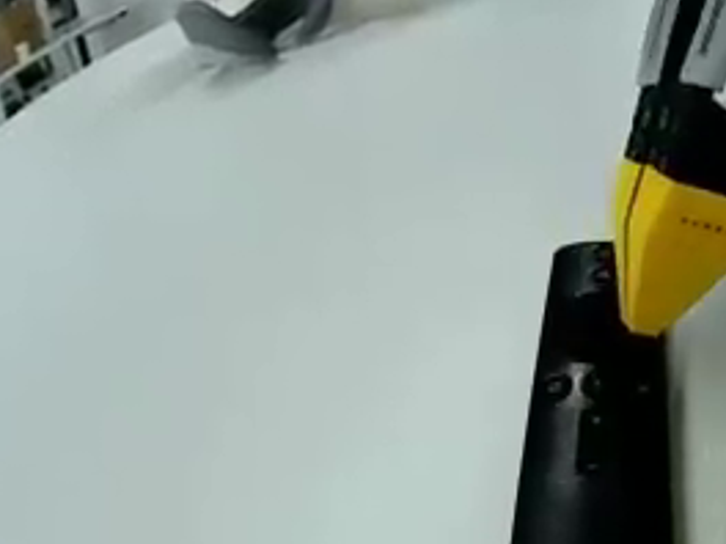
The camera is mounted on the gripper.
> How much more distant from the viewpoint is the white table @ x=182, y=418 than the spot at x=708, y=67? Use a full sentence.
The camera's distance to the white table @ x=182, y=418 is greater than its distance to the spot at x=708, y=67 by 11.0 cm.
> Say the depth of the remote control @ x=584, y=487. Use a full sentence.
The camera sees the remote control @ x=584, y=487 at a depth of 11.3 cm.
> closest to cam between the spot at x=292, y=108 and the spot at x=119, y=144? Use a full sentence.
Between the spot at x=292, y=108 and the spot at x=119, y=144, the one closer to the camera is the spot at x=292, y=108.
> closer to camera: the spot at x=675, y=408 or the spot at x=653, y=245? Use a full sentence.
Looking at the spot at x=675, y=408 and the spot at x=653, y=245, the camera sits closer to the spot at x=653, y=245.
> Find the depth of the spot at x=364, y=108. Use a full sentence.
The spot at x=364, y=108 is at a depth of 38.4 cm.
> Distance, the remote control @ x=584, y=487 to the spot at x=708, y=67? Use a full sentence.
Measured in 3D, the distance from the remote control @ x=584, y=487 to the spot at x=708, y=67 is 9.2 cm.
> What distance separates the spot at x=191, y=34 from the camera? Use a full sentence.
The camera is separated from the spot at x=191, y=34 by 52.7 cm.
